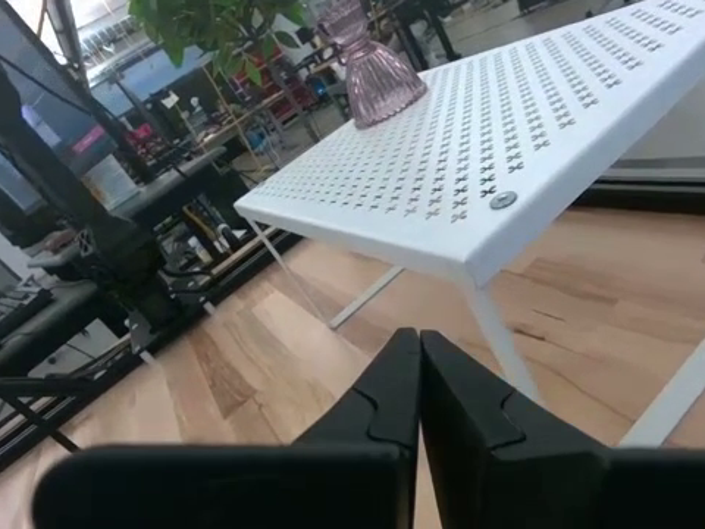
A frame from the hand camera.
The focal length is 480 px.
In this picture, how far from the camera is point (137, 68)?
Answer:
About 398.8 cm
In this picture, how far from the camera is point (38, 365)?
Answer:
About 98.3 cm
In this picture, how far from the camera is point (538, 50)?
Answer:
About 31.3 cm
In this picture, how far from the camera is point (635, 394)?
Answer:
About 25.1 cm
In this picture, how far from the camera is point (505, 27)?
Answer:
About 447.8 cm
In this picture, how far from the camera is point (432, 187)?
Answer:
About 21.2 cm
